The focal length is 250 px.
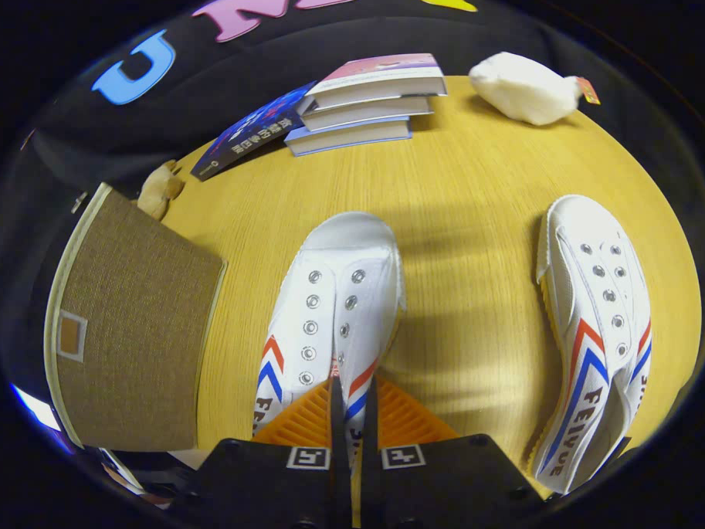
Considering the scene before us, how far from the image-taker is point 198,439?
165 mm

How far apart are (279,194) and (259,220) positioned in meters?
0.045

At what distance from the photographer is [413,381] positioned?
0.479 ft

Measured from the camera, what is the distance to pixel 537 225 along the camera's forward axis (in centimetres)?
17.0

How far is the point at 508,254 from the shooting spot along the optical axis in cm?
16.8

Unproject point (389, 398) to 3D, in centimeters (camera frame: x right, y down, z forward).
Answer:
(1.8, 7.5, 10.7)

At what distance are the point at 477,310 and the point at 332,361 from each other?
0.104 m

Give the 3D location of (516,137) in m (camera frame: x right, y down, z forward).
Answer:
(0.201, -0.186, 0.228)

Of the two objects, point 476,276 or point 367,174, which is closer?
point 476,276

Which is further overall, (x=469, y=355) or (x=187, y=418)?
(x=187, y=418)

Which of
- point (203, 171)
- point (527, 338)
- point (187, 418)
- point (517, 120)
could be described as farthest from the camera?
point (203, 171)

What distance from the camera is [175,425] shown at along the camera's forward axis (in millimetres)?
150

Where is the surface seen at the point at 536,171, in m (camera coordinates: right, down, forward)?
(0.190, -0.115, 0.196)

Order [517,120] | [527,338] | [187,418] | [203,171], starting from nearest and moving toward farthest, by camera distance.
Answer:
[527,338] < [187,418] < [517,120] < [203,171]

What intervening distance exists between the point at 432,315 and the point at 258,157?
15.31 inches

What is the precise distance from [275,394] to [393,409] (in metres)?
0.073

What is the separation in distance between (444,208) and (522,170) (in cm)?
11.0

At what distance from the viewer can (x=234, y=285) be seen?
0.248 m

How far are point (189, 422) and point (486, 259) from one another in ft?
1.079

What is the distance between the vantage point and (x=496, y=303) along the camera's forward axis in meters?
0.154

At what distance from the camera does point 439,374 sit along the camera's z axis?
142 millimetres

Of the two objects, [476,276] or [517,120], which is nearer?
[476,276]

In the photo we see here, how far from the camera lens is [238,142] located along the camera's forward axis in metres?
0.329
